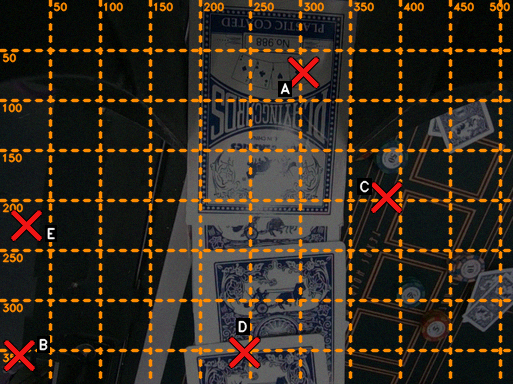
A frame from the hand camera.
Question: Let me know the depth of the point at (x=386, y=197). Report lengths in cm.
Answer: 41.8

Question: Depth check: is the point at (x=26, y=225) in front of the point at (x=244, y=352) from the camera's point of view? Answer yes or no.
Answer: no

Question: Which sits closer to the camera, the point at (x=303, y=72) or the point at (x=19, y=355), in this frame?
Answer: point at (x=303, y=72)

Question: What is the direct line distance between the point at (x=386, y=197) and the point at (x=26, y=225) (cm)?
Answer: 47.7

